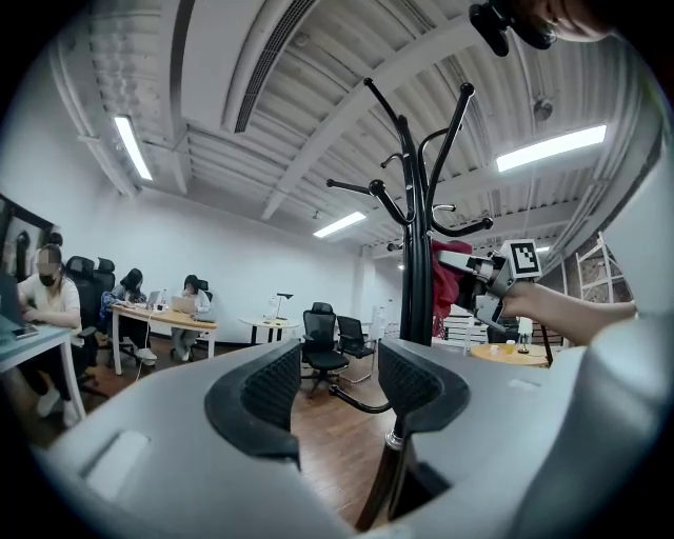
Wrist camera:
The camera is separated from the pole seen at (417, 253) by 0.8 feet.
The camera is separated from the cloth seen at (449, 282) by 0.8 feet.
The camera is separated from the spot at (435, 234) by 11.3 feet.
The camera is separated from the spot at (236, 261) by 8.7 feet.
